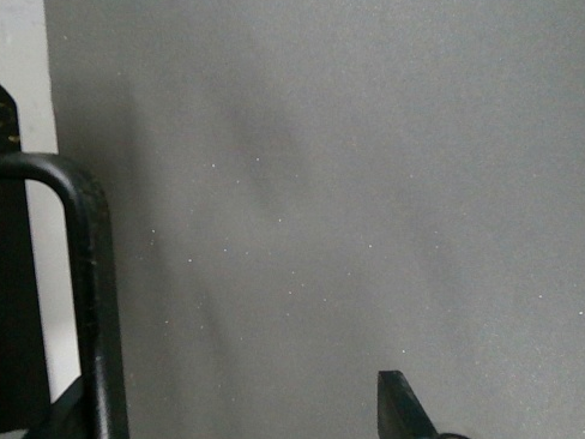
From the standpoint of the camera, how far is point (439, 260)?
0.887 ft

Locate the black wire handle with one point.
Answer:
(91, 294)

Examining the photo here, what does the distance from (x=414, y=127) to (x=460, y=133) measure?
0.03 meters

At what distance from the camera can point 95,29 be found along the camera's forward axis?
0.27 meters

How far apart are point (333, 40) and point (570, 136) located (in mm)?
137

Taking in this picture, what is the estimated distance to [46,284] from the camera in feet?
0.54

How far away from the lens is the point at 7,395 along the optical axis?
144mm

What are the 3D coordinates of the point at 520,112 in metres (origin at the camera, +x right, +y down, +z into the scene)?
(0.122, -0.058, 0.254)

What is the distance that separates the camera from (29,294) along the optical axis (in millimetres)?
155

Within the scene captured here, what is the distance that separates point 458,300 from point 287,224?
4.29 inches

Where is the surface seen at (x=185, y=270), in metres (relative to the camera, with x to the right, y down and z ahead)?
(-0.067, 0.032, 0.288)

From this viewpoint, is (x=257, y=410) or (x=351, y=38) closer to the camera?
(x=351, y=38)

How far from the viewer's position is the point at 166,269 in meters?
0.29

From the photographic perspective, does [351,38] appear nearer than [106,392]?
No

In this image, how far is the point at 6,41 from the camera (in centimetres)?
15.2

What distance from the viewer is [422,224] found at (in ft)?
0.88

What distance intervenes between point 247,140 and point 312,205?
53 millimetres

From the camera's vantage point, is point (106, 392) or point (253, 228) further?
point (253, 228)
